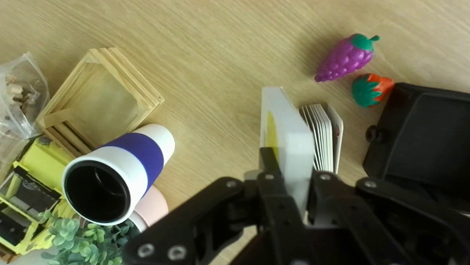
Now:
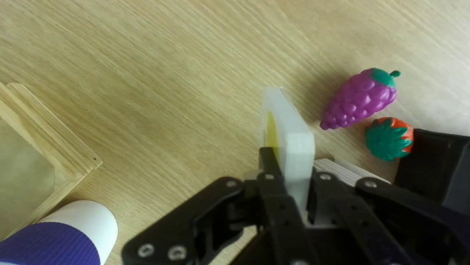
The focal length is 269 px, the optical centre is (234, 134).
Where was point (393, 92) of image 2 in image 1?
[367, 54]
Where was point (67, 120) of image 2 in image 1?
[142, 71]
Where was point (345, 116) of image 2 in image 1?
[330, 72]
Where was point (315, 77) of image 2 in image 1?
[314, 39]
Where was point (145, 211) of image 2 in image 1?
[191, 133]
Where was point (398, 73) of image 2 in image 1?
[378, 37]
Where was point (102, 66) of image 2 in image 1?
[162, 34]
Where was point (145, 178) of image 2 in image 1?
[191, 112]
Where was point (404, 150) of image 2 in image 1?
[375, 99]
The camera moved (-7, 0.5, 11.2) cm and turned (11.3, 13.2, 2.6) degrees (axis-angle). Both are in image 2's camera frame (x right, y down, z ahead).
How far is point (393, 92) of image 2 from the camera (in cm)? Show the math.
In image 1: (367, 54)
Lens distortion: small
Without the rotation = (367, 54) rotated by (-11.3, -13.2, -2.6) degrees = (291, 109)
Parallax in x = 291 - 393 = -102 px
Pixels from centre = 291 - 234 = 57 px
Depth = (focal length * move right - pixels from centre * move ahead) / parallax = (269 * (-7) - 57 * 11.2) / (-102) = (-1883 - 638.4) / (-102) = -2521.4 / (-102) = 24.7 cm
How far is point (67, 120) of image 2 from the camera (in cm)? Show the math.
In image 1: (142, 71)
Lens distortion: small
Without the rotation = (142, 71) rotated by (-11.3, -13.2, -2.6) degrees = (67, 127)
Parallax in y = 127 - 120 = 7 px, too small to triangulate
Depth by eye ~ 27.1 cm
